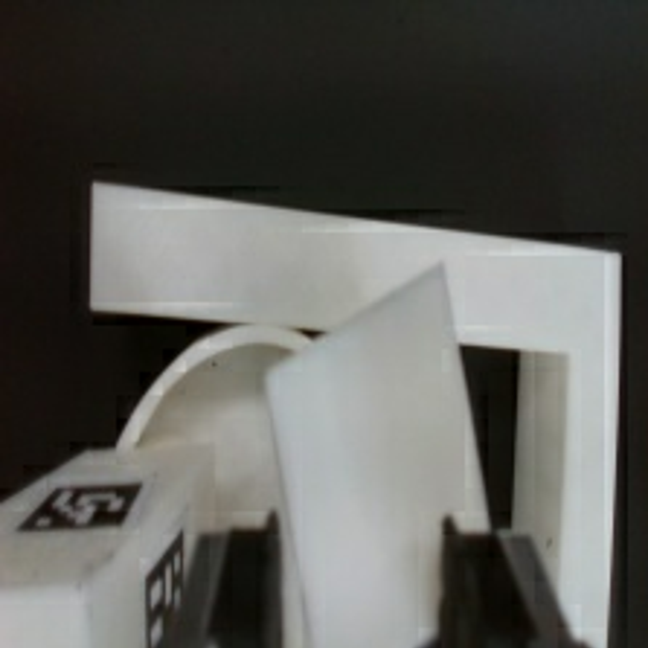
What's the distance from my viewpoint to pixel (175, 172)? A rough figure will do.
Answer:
16 centimeters
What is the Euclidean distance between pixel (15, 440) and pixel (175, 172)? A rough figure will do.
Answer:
7 centimeters
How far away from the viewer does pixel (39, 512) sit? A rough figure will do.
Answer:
10 centimeters
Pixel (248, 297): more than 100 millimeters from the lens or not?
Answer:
yes
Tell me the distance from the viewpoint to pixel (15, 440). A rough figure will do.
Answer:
16 centimeters
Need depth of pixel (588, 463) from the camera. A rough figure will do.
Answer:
16 centimeters
